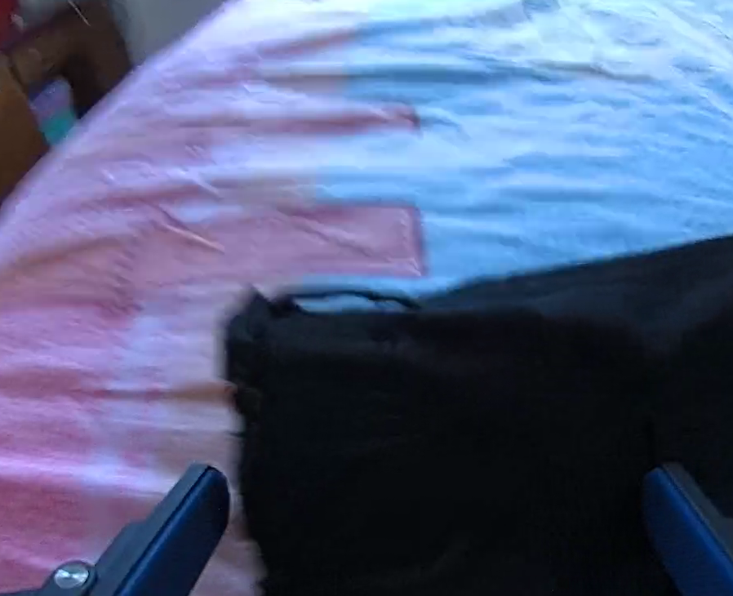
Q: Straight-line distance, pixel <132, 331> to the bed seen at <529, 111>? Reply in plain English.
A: Measured point to point, pixel <132, 331> and the bed seen at <529, 111> are 9.5in apart.
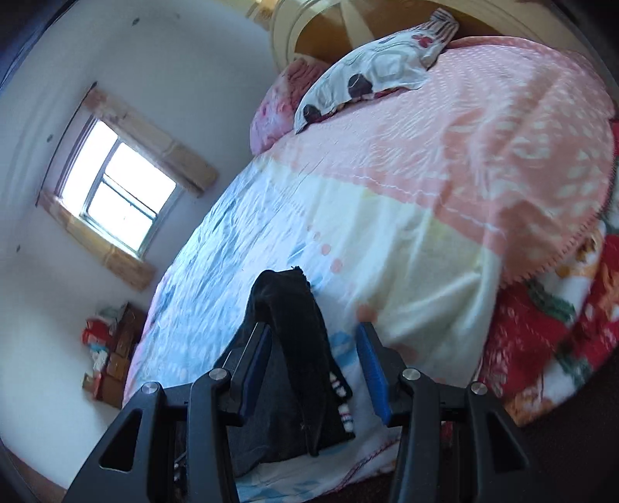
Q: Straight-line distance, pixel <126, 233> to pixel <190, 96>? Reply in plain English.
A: Measured point to point, pixel <126, 233> and pixel <190, 96> are 65.1in apart.
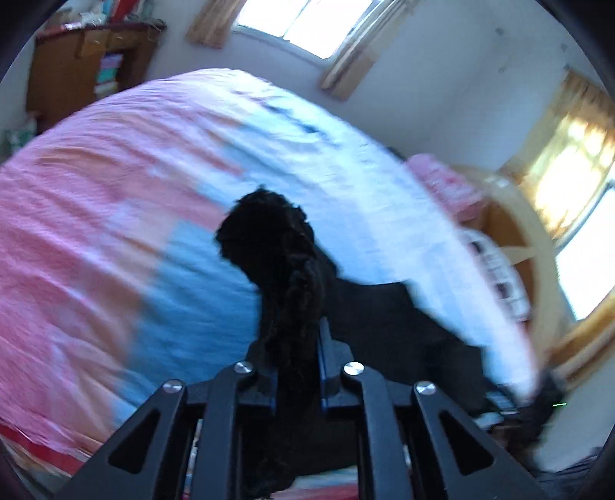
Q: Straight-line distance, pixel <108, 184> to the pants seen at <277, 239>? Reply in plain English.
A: Measured point to point, pixel <108, 184> and the pants seen at <277, 239> are 8.2in apart.
